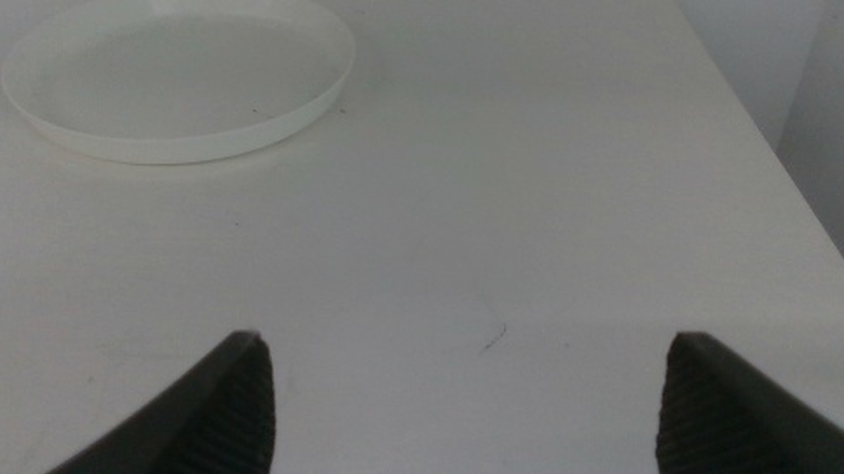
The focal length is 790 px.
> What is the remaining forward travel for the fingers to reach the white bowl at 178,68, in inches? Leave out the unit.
14
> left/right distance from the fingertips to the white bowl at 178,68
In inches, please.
6 to the left
